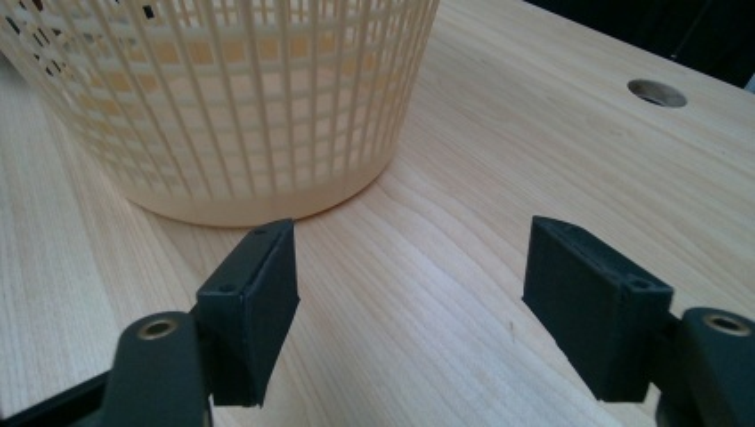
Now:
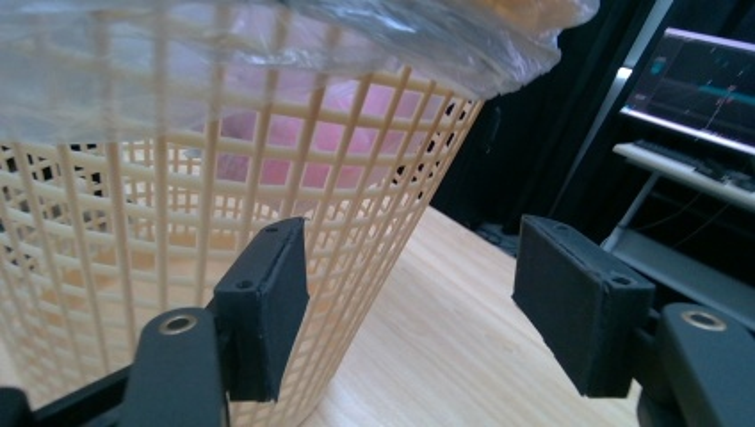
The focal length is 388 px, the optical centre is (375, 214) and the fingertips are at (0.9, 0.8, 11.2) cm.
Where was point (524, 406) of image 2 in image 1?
[632, 186]
